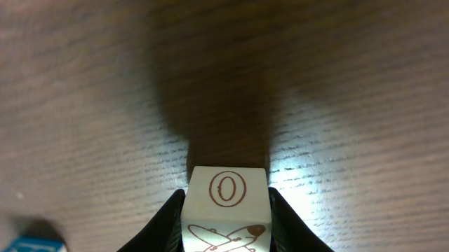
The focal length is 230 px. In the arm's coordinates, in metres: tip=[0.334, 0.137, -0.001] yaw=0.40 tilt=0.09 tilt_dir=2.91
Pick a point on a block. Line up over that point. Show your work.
Block: at (226, 210)
Going straight down, the gripper lands at: (221, 208)
Gap right in the image ≈ 0.003 m
Gap up in the image ≈ 0.012 m
Image right, in the arm's axes = (cos(yaw), sin(yaw)) = (cos(0.40), sin(0.40)) = (0.921, 0.389)
Image up, in the arm's axes = (-sin(yaw), cos(yaw)) = (-0.389, 0.921)
Move = gap right · image right + gap up · image up = 0.003 · (0.921, 0.389) + 0.012 · (-0.389, 0.921) = (-0.002, 0.012) m
Target = tip + move = (0.334, 0.137) + (-0.002, 0.012) = (0.332, 0.149) m
Distance to move = √((-0.002)² + 0.012²) = 0.012 m
Lined up to begin with (within 0.02 m)? 0.012 < 0.02, so yes
